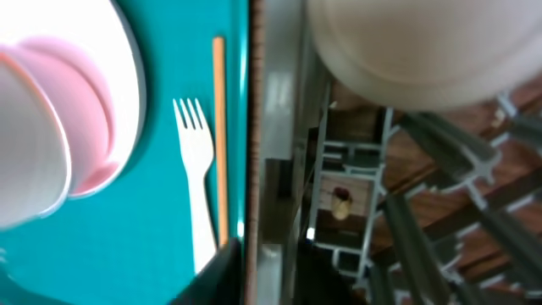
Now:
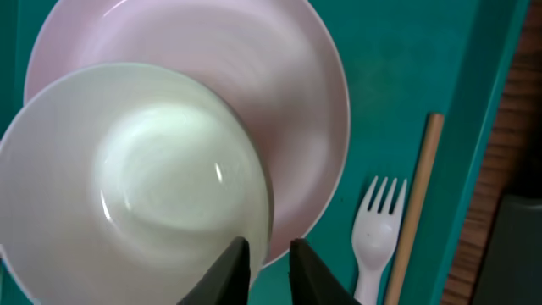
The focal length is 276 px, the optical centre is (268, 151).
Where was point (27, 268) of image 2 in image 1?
out of view
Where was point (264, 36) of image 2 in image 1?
out of view
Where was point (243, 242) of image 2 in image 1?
on the gripper
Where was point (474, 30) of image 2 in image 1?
out of view
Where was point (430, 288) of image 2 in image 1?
[236, 184]
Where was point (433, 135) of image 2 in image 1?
[217, 57]
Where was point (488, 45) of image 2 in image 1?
out of view
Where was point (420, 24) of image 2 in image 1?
out of view
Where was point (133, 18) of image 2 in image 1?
out of view
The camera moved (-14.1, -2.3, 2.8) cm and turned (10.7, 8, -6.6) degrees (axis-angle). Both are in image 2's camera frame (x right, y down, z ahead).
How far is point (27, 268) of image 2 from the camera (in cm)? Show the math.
Same point in image 1: out of view, so can't triangulate
Estimated depth ~ 11.9 cm
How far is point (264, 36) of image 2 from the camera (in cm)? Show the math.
Same point in image 1: out of view, so can't triangulate
Estimated depth ~ 15.3 cm
